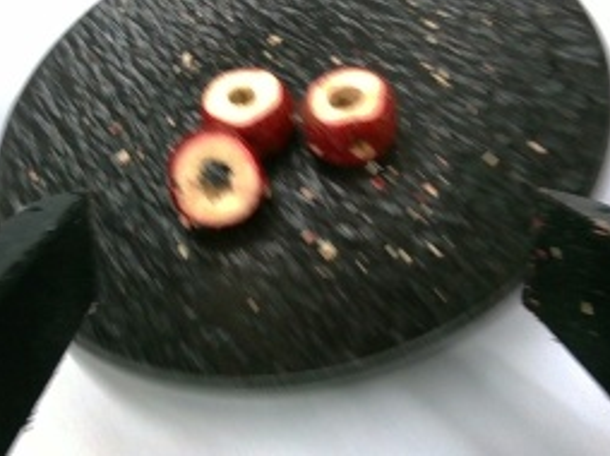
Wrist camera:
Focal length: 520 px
Not the length, the width: how wide is the small red fruit located at (347,114)? Use inches. No need to be exact. -> 1 in
What's the z-distance of the small red fruit located at (347,114) from the camera? Use inches. No need to be exact. -> 6 in
The round black textured plate is how far from the camera? Use inches. No need to be exact. -> 6 in
